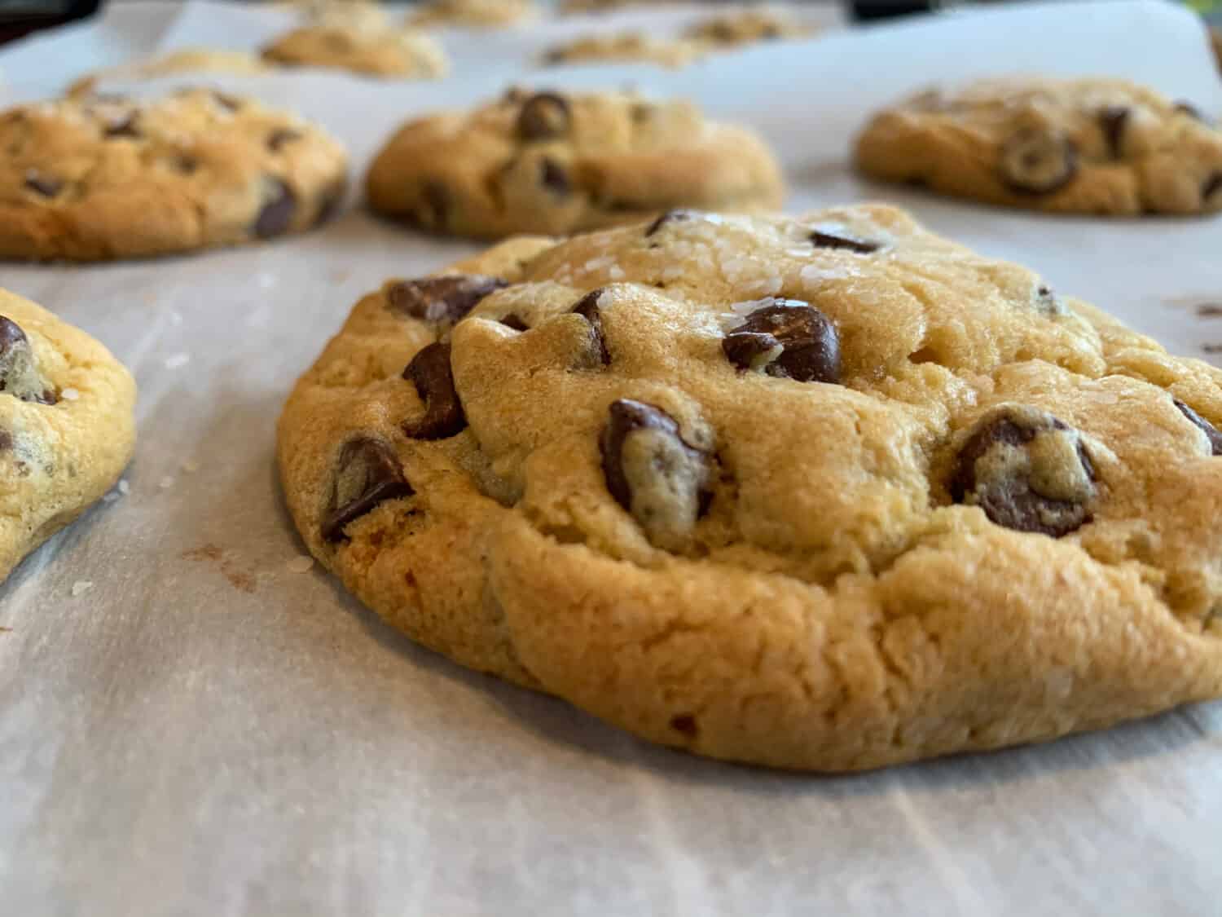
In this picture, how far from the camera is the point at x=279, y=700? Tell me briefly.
The camera is separated from the point at x=279, y=700 by 0.182 m.
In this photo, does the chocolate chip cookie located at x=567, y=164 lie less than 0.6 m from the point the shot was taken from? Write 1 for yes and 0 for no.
1
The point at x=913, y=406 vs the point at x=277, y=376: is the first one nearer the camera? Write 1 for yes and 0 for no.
1
